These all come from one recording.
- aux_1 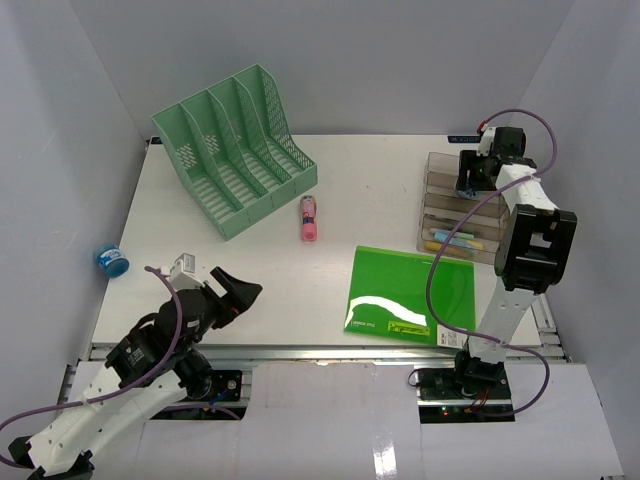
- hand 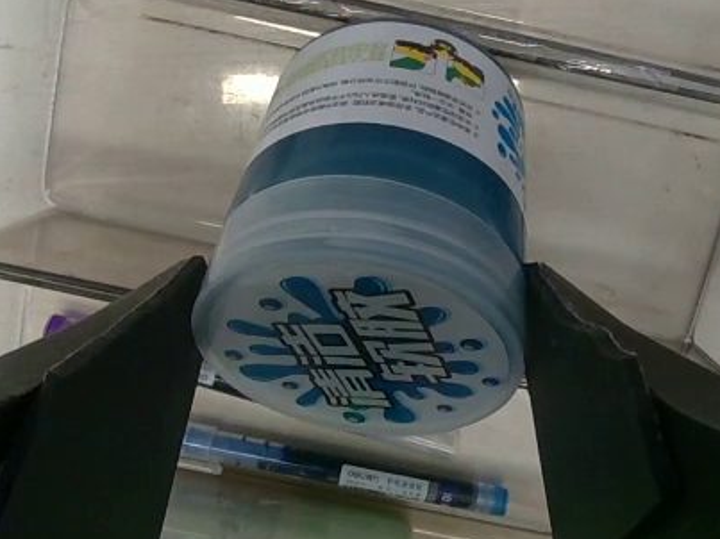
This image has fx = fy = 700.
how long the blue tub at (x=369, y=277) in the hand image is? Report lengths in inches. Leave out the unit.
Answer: 3.5
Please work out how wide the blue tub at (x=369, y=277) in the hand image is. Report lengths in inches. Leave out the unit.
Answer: 2.3
